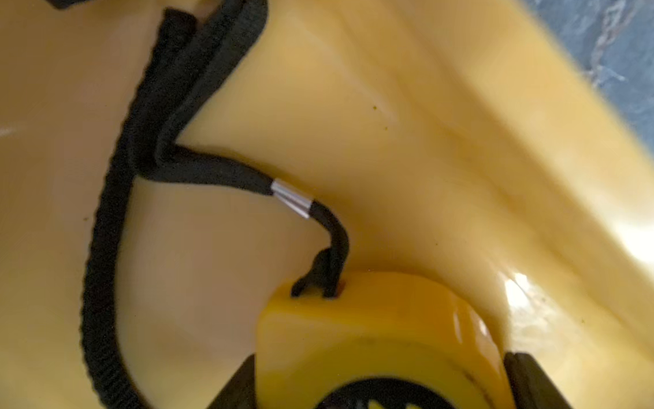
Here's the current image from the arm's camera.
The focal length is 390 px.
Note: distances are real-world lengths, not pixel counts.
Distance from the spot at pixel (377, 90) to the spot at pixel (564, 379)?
85 millimeters
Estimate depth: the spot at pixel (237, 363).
111 millimeters
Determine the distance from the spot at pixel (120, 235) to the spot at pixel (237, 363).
43 millimeters
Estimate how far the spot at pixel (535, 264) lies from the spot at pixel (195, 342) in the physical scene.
89 millimeters
